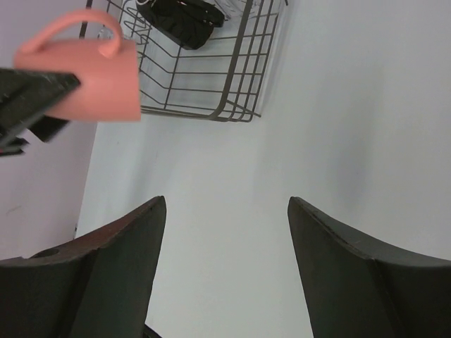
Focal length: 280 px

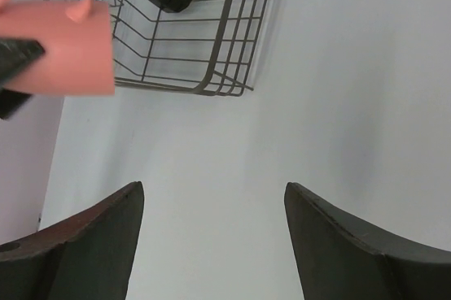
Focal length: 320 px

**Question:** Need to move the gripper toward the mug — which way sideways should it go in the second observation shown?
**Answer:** Left.

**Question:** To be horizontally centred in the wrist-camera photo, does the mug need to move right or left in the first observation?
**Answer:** Right.

